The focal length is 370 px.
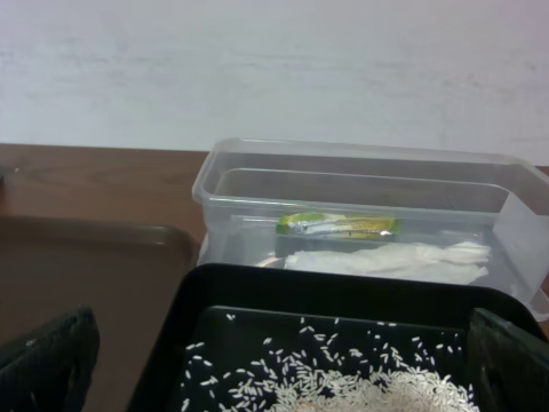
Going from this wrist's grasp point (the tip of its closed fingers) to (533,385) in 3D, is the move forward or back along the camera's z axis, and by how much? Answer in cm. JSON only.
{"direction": "back", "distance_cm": 2.4}

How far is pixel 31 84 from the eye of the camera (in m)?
0.566

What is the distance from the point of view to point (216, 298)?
321 mm

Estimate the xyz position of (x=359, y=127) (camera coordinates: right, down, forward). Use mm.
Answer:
(139, -128, 605)

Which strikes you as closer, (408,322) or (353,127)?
(408,322)

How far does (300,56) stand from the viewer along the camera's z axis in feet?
1.802

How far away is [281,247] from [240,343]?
3.27 inches

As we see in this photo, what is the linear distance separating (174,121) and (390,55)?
34.9cm

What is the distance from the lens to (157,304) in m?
0.321

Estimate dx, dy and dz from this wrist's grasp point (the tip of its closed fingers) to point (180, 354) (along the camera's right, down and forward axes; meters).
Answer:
(-0.071, 0.077, 0.184)

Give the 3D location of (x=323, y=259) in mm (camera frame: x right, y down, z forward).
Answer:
(43, 47, 330)

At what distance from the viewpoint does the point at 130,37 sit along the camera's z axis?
0.534 m

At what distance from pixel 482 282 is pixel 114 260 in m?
0.355

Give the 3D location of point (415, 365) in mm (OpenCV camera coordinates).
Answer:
(108, 122, 281)

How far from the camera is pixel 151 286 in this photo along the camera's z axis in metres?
0.340

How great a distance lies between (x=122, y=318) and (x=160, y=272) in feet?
0.199

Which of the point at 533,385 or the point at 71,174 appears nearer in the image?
the point at 533,385

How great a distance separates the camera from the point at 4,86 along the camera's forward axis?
567 millimetres

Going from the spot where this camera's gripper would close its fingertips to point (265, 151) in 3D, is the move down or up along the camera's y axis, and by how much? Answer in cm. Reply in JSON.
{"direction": "up", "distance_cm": 9.2}

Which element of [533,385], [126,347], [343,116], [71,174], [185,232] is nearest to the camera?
[533,385]

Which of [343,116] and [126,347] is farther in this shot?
[343,116]

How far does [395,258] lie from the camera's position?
0.359 meters

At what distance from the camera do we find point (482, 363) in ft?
0.288

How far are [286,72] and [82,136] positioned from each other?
349 mm

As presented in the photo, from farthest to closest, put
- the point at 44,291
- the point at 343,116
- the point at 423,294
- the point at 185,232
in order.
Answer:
the point at 343,116, the point at 185,232, the point at 44,291, the point at 423,294

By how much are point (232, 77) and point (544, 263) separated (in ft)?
1.503

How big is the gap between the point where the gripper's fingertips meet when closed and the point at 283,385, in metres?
0.192
